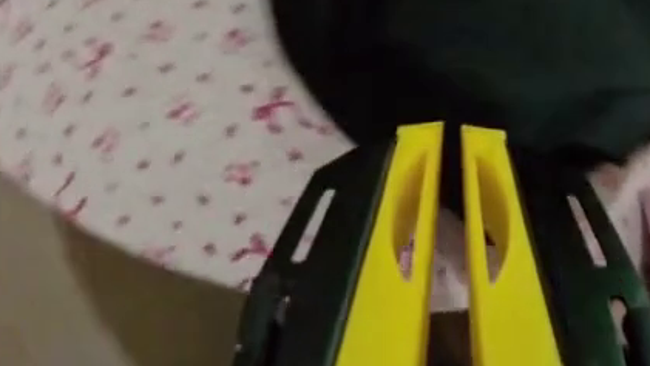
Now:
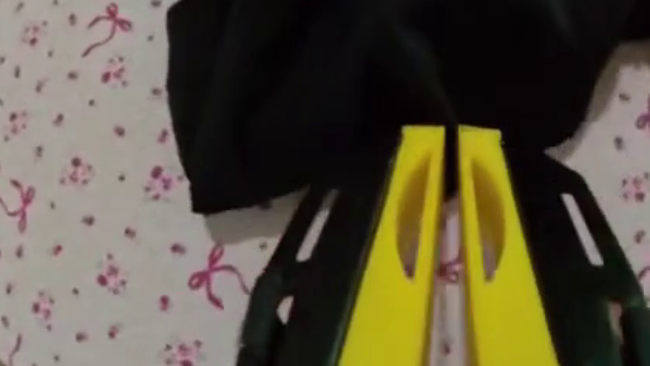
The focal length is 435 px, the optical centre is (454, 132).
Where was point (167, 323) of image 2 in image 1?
[225, 151]
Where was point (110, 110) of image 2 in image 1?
out of view
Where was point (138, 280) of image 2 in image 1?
[202, 117]
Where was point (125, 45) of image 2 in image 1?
out of view
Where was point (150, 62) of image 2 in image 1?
out of view
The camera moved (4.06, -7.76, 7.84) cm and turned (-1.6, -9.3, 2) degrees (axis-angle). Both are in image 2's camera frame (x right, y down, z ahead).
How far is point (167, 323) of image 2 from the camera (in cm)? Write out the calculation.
Match in image 1: (225, 151)
Lens distortion: too large to triangulate
Depth ≈ 15.9 cm
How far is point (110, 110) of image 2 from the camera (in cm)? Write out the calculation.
Match in image 1: out of view, so can't triangulate
Depth ≈ 17.4 cm
